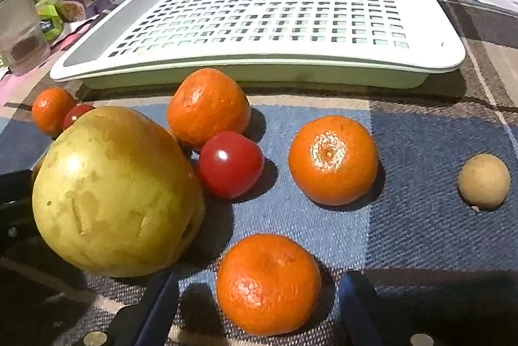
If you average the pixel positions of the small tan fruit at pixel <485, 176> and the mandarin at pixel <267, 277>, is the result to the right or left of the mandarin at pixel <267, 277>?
right
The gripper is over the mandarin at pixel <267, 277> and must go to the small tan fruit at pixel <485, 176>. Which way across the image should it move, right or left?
right
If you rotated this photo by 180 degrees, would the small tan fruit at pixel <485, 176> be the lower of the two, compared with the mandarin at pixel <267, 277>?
yes
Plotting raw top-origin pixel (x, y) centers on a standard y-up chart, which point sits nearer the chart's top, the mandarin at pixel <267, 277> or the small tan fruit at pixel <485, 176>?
the mandarin
